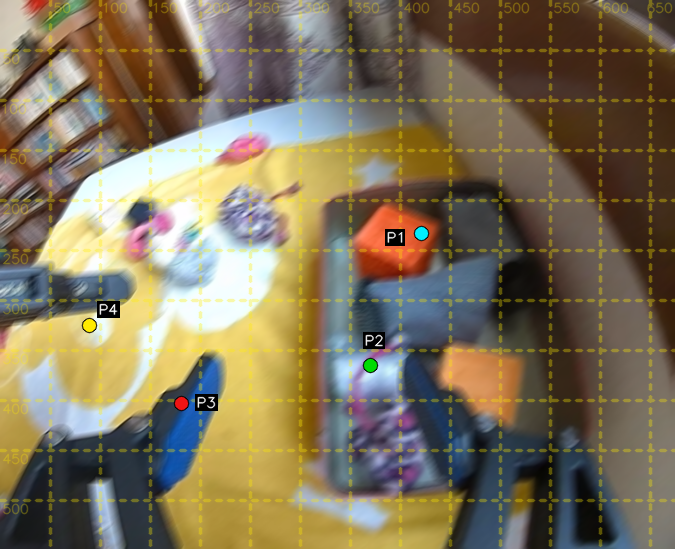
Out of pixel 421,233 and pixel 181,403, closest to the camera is pixel 181,403.
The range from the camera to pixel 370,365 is 21 cm.
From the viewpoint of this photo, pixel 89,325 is 30 cm away.
